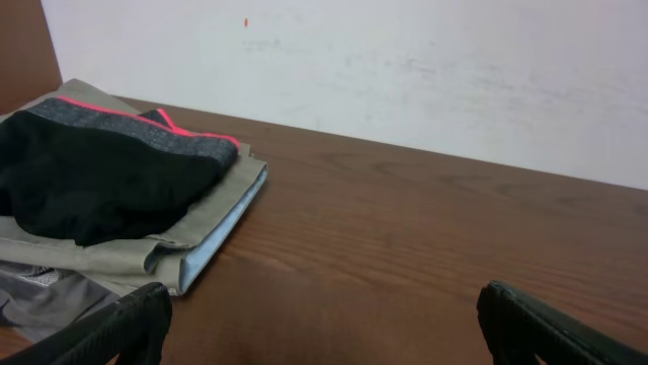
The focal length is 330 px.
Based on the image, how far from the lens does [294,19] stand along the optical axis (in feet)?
1.72

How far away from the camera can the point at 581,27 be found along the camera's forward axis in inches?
19.36

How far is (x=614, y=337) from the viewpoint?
31.0cm

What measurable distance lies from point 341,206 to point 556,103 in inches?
16.66

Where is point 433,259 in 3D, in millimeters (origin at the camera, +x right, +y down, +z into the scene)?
(118, 85, 365)

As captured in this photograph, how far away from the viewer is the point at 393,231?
39.5 cm

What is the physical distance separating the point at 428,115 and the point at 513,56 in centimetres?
15.6

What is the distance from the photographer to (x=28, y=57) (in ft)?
1.83

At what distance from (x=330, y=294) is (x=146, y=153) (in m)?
0.23

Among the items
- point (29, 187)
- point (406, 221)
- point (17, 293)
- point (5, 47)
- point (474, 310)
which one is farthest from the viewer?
point (5, 47)

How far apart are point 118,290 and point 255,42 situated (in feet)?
1.45

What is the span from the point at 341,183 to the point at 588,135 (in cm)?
46.0

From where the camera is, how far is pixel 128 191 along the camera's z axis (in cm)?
26.8

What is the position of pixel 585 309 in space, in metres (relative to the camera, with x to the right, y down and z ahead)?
(0.265, 0.130, 0.334)

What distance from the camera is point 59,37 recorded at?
0.58 metres

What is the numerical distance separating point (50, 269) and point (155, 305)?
0.21 meters

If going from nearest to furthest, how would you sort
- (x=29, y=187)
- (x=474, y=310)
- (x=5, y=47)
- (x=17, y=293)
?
(x=17, y=293), (x=29, y=187), (x=474, y=310), (x=5, y=47)

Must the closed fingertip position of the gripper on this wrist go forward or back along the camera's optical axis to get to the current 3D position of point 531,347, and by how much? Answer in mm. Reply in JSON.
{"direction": "back", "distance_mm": 21}

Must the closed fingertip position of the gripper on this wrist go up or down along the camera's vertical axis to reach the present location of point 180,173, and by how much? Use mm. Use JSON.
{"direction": "up", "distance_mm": 42}

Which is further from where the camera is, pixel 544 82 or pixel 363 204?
pixel 544 82

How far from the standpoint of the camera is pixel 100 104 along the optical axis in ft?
1.31

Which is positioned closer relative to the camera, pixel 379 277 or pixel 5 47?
pixel 379 277

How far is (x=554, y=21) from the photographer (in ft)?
1.61

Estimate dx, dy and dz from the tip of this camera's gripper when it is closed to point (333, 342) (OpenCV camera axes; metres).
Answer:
(0.006, 0.094, 0.169)

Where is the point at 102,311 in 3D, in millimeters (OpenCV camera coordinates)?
(-50, 28, 72)

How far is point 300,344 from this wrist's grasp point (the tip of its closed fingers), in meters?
0.19

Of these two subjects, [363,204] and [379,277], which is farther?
[363,204]
